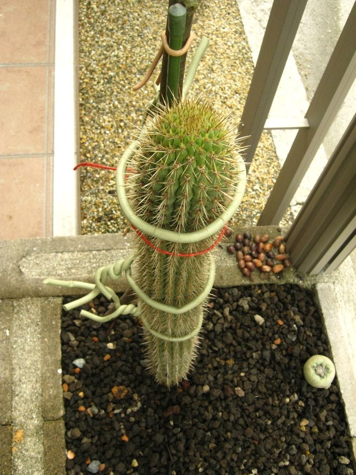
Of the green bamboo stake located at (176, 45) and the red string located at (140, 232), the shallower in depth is the green bamboo stake.
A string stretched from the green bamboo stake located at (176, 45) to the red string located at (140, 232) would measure 10.2 inches.
